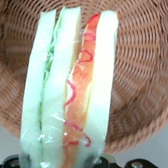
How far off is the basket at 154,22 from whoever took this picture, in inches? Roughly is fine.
12 inches.

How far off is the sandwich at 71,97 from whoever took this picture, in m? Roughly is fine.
Depth: 0.11 meters.

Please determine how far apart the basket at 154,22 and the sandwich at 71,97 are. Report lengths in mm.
My estimate is 231 millimeters.

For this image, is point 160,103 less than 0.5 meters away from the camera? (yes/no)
Yes.

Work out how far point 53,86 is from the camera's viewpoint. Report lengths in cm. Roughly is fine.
It's 11 centimeters away.

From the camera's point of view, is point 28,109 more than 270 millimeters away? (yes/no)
No.

